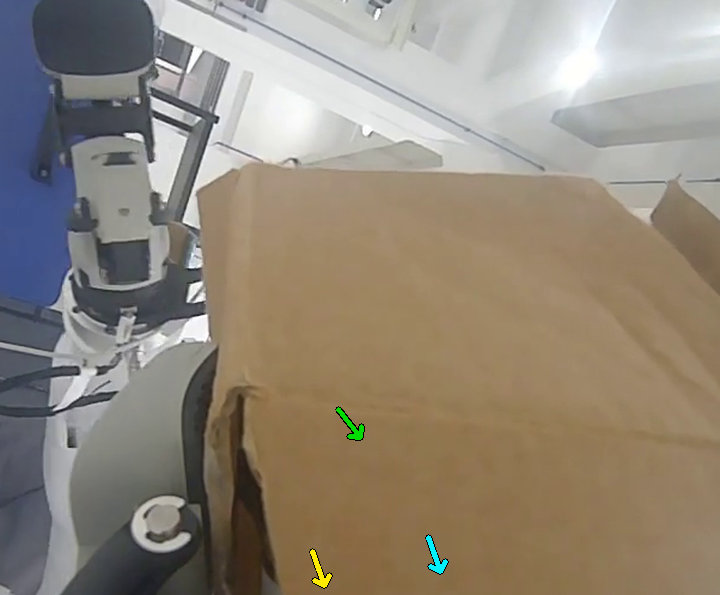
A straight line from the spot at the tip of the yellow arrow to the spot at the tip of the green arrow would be 0.9 inches long.
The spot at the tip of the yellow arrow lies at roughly 2.6 inches from the camera.
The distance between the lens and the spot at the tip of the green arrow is 3.2 inches.
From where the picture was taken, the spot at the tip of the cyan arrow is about 2.8 inches away.
